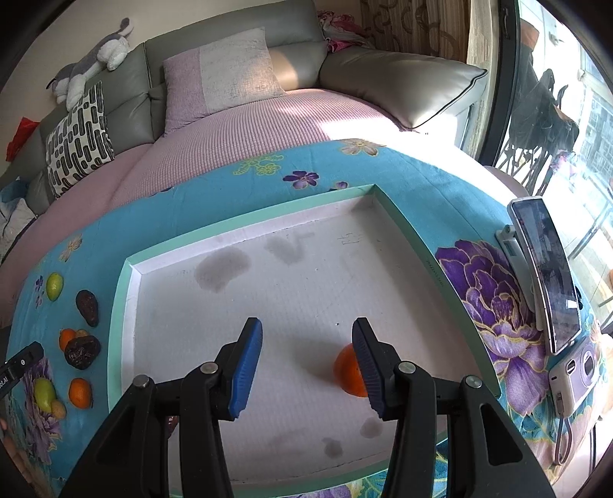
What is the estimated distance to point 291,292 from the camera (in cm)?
20.0

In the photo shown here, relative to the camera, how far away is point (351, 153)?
333 millimetres

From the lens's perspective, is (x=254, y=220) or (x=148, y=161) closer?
(x=254, y=220)

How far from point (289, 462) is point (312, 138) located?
477 mm

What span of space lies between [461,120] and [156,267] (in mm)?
687

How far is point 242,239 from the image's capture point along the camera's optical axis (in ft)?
0.785

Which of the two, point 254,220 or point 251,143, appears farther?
point 251,143

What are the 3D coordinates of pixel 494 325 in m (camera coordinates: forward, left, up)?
(0.153, -0.168, -0.055)

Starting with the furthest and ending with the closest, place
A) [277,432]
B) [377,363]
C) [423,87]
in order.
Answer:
[423,87]
[277,432]
[377,363]

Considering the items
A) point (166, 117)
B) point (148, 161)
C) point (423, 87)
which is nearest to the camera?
point (423, 87)

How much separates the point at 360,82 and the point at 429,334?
27.02 inches

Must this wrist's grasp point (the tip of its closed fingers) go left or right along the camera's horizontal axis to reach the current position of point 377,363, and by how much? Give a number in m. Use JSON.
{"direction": "right", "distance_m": 0.026}

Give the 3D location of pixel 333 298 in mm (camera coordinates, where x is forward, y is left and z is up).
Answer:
(192, -23, -29)

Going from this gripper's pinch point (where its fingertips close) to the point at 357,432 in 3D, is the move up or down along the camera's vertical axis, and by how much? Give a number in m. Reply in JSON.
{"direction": "down", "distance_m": 0.080}

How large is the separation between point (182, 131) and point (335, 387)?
0.719 meters

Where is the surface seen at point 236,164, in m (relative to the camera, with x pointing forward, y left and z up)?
(0.355, 0.114, 0.166)

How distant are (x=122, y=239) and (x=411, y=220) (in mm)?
403

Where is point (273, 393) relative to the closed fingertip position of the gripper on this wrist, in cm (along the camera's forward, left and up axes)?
(2.2, 2.4, -5.8)

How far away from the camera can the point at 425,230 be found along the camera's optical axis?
22.2 cm

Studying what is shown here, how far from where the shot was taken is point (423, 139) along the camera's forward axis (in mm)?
368

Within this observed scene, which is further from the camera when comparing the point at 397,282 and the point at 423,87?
the point at 423,87

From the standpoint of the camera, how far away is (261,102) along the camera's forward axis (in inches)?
21.72

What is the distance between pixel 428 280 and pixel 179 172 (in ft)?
1.481

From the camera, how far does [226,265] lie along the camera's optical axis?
0.224m

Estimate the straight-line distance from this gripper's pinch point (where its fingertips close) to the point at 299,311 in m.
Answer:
0.060

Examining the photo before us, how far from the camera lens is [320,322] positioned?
0.594ft

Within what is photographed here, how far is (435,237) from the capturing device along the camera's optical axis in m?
0.215
